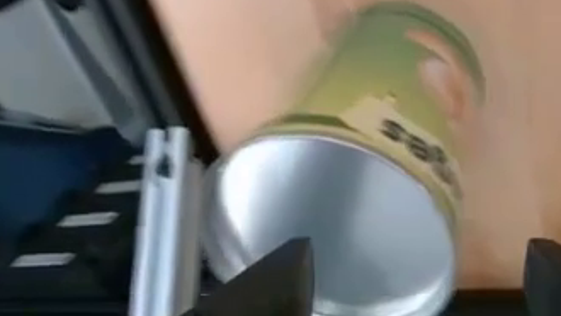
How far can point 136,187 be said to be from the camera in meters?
0.446

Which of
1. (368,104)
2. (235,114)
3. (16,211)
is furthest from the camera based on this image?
(16,211)

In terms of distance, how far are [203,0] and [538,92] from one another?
0.134 m

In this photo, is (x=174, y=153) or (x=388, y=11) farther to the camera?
(x=174, y=153)

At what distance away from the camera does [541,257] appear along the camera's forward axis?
3.38 inches

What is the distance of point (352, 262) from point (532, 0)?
112 mm

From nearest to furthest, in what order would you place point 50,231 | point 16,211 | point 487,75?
point 487,75
point 50,231
point 16,211

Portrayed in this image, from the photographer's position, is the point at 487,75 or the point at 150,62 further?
the point at 150,62

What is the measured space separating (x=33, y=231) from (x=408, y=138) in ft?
1.240

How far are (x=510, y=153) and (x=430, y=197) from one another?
0.108 metres

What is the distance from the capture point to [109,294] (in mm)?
347

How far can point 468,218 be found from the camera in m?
0.232

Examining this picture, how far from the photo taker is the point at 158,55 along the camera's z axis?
0.244m

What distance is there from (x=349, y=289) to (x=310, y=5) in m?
0.113

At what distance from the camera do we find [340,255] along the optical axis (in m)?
0.136

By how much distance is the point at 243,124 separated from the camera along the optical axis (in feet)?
0.823

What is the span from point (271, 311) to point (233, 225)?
73mm

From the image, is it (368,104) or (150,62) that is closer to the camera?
(368,104)

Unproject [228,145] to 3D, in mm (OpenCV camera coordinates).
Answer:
(-22, -6, 260)

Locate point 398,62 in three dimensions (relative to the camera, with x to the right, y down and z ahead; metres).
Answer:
(0.034, -0.027, 0.153)

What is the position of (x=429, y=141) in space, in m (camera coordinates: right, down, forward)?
(0.036, -0.004, 0.130)

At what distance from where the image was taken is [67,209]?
45.3 centimetres

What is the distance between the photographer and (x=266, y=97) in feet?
0.782
